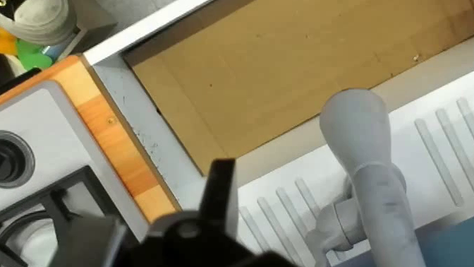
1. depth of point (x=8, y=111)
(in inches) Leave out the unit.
17.5
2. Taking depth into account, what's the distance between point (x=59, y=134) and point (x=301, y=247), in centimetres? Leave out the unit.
22.6
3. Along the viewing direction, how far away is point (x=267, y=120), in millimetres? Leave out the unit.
534
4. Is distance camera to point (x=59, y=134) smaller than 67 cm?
Yes
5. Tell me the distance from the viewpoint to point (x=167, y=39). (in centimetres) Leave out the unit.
51.7
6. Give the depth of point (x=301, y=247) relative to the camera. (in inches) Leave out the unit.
18.1
